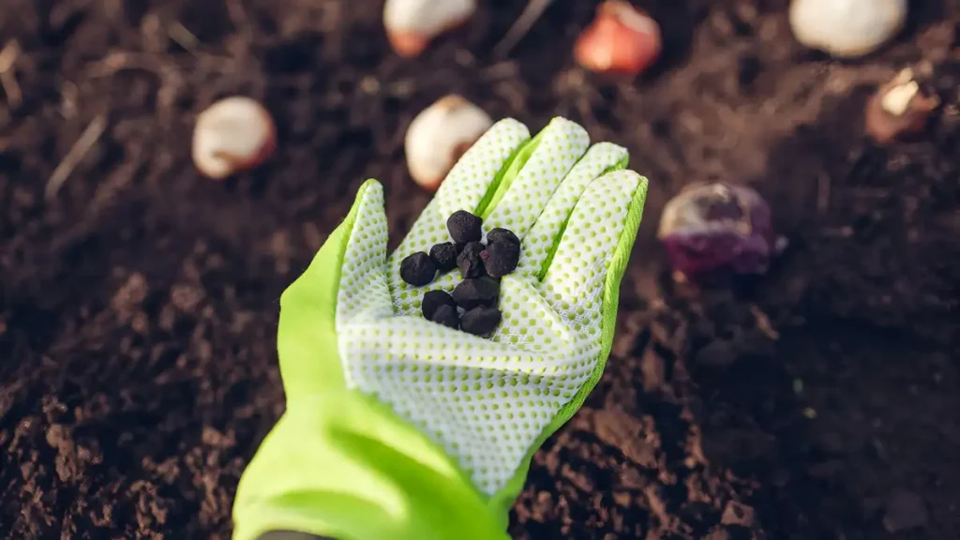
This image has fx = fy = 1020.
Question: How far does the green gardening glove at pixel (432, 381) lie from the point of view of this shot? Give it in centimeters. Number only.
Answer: 39.0

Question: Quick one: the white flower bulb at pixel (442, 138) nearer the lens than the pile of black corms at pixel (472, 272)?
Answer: Nope.

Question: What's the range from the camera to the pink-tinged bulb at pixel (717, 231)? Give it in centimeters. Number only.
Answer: 50.1

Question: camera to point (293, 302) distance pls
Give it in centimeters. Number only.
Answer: 39.7

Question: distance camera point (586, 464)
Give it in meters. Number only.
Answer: 0.474

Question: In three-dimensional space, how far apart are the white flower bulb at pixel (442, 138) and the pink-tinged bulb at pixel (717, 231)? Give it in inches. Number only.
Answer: 5.8

